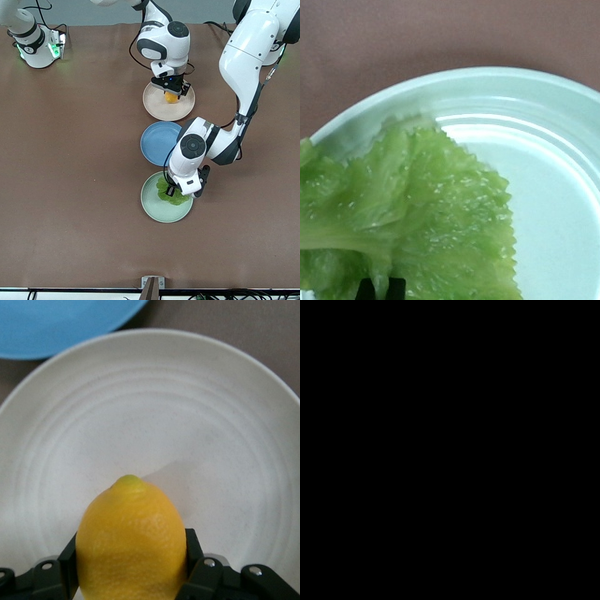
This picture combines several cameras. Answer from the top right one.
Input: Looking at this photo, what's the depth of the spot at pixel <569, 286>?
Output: 17.8 centimetres.
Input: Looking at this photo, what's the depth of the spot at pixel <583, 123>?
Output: 15.7 centimetres.
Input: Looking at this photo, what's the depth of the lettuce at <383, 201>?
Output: 14.2 centimetres.
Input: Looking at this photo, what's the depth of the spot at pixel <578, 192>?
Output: 17.1 centimetres.
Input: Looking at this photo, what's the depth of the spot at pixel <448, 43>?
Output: 15.7 centimetres.
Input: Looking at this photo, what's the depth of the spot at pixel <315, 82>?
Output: 14.6 centimetres.
